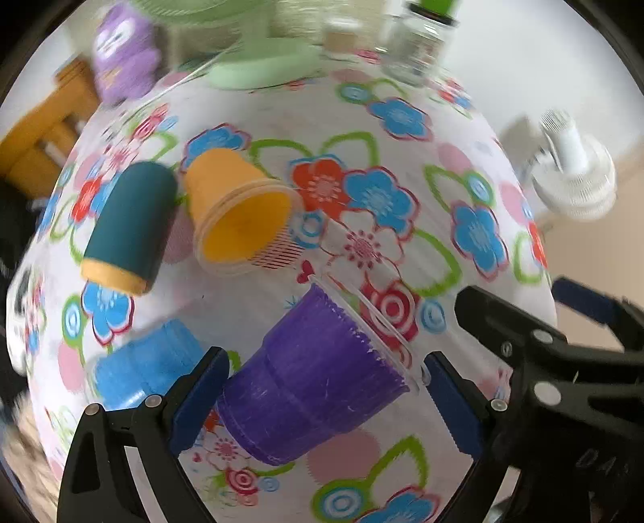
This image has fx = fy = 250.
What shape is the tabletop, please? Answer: Round
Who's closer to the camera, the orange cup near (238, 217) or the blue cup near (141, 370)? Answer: The blue cup.
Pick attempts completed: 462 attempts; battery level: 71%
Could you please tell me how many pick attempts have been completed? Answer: 462 attempts
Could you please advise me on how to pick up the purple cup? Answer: Grip its sides gently
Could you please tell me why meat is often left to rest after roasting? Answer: Resting lets the juices settle back through the meat so it stays moist when cut.
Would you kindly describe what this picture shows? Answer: A robot gripper reaches over a round table with a flowery cloth, where several colourful cups lie on their sides near a purple owl toy and a green fan.
